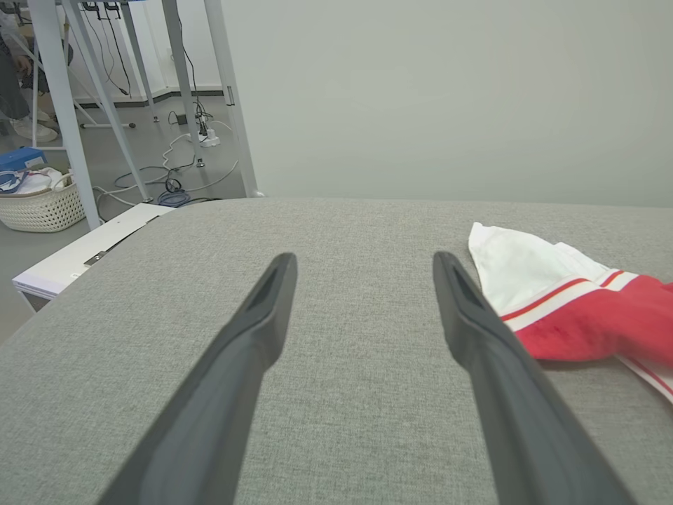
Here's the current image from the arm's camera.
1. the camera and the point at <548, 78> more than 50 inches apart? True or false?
false
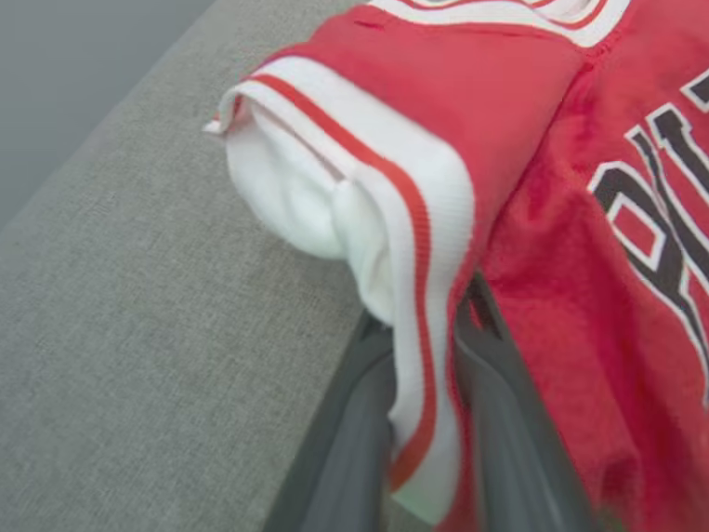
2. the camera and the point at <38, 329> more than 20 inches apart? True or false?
false
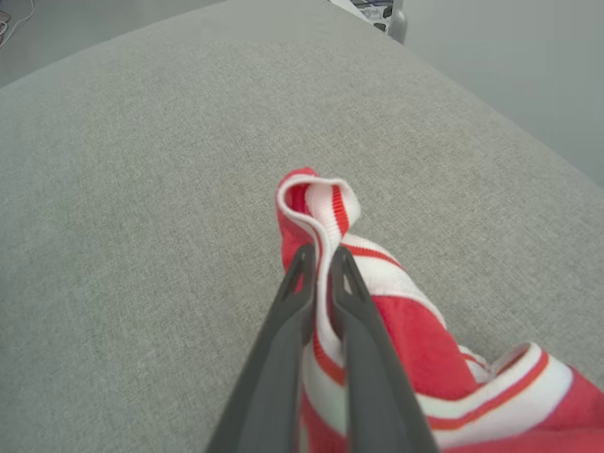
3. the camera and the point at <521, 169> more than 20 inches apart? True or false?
false
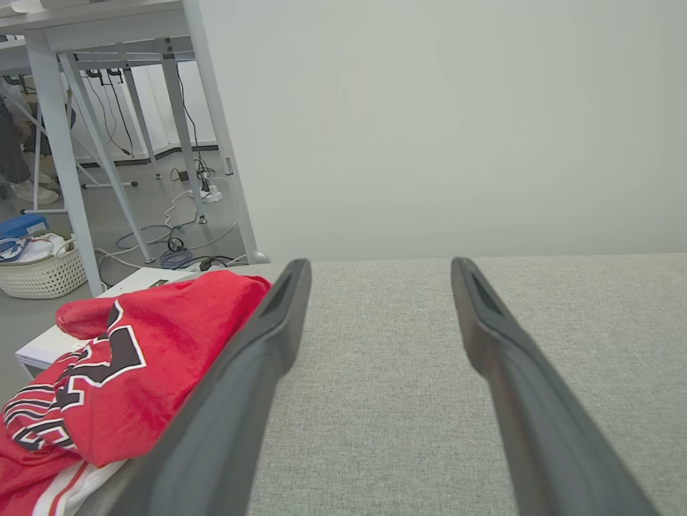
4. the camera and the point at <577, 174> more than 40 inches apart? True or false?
false
